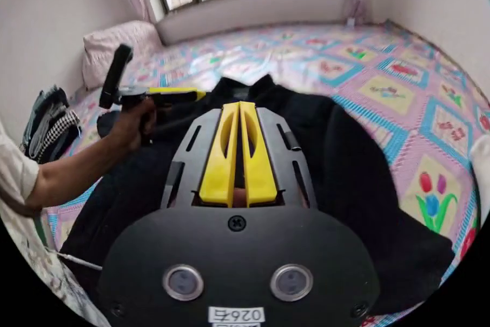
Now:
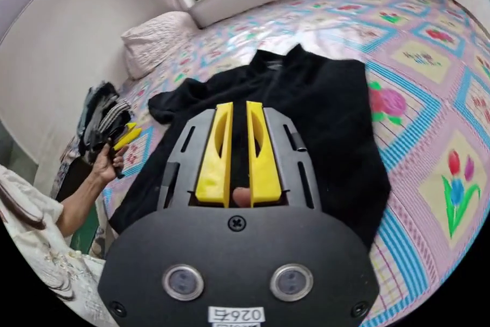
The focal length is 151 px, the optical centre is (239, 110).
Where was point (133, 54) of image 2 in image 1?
[91, 61]
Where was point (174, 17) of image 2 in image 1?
[140, 28]
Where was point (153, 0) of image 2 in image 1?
[123, 6]
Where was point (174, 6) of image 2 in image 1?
[143, 17]
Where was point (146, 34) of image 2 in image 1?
[109, 41]
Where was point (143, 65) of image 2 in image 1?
[99, 75]
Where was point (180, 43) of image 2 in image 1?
[141, 57]
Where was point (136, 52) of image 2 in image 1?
[94, 59]
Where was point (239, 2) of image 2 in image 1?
[207, 24]
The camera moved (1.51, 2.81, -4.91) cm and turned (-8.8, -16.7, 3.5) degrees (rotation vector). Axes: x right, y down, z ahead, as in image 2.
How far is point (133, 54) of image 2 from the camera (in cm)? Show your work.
Match in image 1: (91, 61)
Lens distortion: too large to triangulate
Depth by eye ≈ 170.6 cm
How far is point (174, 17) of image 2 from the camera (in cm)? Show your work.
Match in image 1: (140, 28)
Lens distortion: too large to triangulate
Depth by eye ≈ 195.9 cm
